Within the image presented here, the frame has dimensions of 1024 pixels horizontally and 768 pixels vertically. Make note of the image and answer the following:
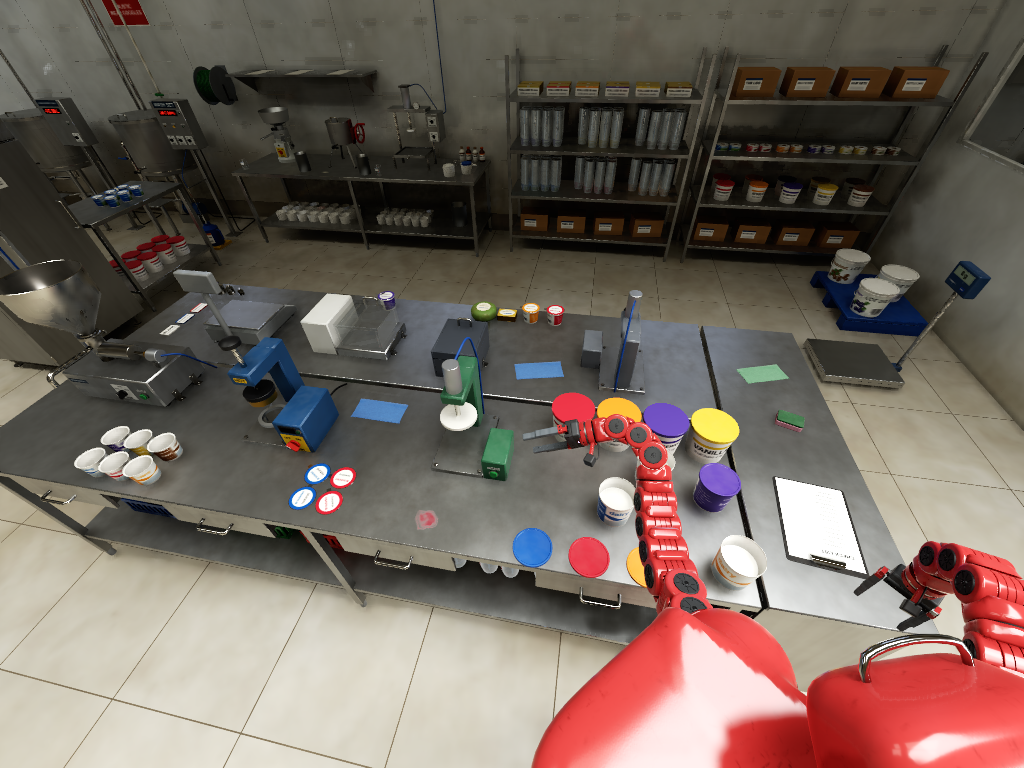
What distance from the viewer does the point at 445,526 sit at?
1.411m

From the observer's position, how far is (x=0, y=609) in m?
2.067

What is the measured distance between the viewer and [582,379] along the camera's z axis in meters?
1.922

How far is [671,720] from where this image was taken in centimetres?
48.9

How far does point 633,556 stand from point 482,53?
463.3 centimetres

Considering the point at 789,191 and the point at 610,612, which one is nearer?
the point at 610,612

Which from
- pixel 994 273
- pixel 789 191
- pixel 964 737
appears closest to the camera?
pixel 964 737

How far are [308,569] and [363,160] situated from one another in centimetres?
390.9

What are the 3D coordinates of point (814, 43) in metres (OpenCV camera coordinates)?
(2.561, -2.883, 3.542)

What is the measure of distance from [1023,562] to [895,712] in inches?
117.21

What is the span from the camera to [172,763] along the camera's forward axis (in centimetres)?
163.7

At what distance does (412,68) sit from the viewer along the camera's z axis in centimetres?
419.8

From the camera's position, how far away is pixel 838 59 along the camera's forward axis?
3.581 metres

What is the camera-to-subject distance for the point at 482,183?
4.836 m

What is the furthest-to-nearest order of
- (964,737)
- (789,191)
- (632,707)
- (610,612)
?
(789,191) → (610,612) → (632,707) → (964,737)

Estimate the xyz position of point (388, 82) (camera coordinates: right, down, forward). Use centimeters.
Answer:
(-127.5, -311.3, 432.0)

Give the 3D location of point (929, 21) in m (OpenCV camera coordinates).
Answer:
(3.328, -2.889, 3.334)

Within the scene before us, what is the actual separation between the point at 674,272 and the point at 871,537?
3438mm

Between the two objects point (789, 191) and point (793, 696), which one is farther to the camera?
point (789, 191)

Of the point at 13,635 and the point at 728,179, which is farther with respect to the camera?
the point at 728,179

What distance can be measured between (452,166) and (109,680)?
4.349m

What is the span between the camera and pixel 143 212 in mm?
5842

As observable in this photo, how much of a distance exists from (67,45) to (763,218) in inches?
308.27
